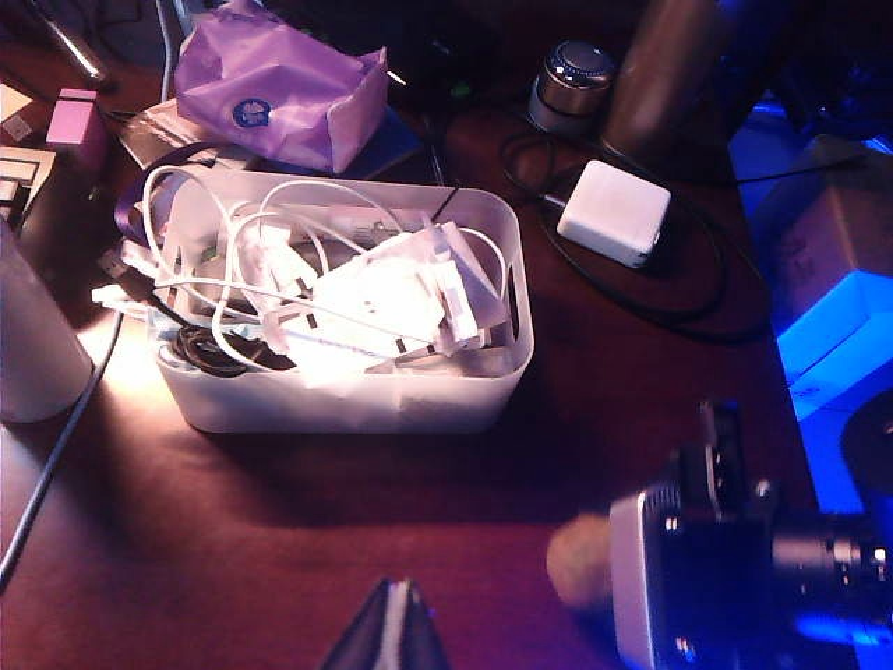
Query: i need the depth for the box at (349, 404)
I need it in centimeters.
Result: It's roughly 38.8 centimeters from the lens.
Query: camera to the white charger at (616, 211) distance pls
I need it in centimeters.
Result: Roughly 53.5 centimeters from the viewpoint.
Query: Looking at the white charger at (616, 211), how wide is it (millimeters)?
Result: 79 millimeters, roughly.
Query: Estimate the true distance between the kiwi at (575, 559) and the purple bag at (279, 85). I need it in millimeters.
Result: Approximately 385 millimeters.
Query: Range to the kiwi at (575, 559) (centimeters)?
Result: It's roughly 37.1 centimeters from the lens.
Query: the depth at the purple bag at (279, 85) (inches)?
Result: About 18.4 inches.
